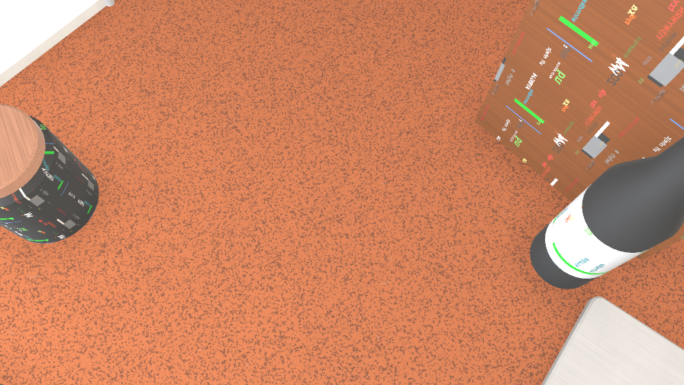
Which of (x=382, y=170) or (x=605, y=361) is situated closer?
(x=605, y=361)

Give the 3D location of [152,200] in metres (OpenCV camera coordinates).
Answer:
(-0.182, 0.008, 0.513)

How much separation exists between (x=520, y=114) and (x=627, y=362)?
0.229 meters

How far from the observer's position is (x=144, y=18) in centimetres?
59.8

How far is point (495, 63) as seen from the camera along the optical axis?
22.73 inches

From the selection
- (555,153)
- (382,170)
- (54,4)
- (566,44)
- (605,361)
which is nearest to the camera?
(566,44)

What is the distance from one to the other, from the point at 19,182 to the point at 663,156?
443 millimetres

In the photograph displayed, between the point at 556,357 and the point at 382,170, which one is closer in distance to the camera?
the point at 556,357

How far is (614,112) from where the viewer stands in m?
0.399

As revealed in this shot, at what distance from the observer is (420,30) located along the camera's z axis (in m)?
0.594

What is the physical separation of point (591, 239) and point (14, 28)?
0.604 metres

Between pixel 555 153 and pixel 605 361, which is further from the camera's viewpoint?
pixel 555 153

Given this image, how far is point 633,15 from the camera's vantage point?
1.102 feet

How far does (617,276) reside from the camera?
487mm

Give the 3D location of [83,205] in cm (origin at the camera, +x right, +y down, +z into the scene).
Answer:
(-23.3, 1.2, 48.2)

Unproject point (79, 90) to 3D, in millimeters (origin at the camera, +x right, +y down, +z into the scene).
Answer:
(-276, -107, 561)

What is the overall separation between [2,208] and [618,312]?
51.2 cm

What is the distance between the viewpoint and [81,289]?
479mm

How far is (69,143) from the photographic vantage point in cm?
53.6

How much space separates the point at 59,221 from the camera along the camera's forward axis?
46.4cm

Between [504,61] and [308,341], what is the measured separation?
0.293m

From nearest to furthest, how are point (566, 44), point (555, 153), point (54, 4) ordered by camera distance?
point (566, 44), point (555, 153), point (54, 4)

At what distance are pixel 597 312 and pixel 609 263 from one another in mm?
82
